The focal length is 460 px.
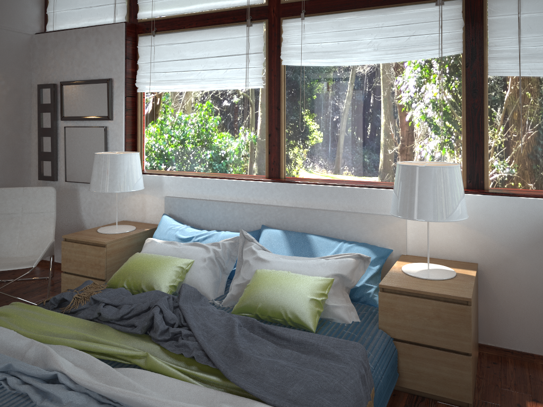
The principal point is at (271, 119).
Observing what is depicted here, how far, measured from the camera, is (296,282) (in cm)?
238

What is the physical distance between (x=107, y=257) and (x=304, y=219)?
1369 millimetres

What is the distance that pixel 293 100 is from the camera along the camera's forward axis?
3.38 meters

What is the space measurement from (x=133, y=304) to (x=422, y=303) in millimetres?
1387

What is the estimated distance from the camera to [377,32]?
3078 mm

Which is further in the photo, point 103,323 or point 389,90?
point 389,90

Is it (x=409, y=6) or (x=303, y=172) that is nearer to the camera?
(x=409, y=6)

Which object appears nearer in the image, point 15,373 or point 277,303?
point 15,373

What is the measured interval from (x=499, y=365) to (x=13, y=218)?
3.60 metres

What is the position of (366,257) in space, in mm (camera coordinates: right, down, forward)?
(536, 776, 2605)

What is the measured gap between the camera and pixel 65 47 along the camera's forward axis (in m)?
4.26

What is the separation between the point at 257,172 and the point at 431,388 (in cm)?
180

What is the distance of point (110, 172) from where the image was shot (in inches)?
132

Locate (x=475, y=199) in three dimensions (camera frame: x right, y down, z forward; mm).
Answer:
(1188, 466, 2697)

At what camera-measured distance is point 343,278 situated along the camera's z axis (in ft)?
8.38

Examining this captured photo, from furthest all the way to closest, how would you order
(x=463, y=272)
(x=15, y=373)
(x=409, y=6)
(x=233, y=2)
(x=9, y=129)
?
(x=9, y=129) > (x=233, y=2) > (x=409, y=6) > (x=463, y=272) > (x=15, y=373)

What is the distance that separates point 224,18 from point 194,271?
6.27 ft

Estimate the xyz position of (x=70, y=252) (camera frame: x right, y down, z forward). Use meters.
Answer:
(-1.43, 0.95, 3.29)

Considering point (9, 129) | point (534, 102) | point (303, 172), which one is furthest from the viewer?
point (9, 129)

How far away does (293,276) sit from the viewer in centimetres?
243

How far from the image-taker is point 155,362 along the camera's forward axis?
1824mm

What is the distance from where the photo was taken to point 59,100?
169 inches

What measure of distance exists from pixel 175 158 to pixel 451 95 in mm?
2204
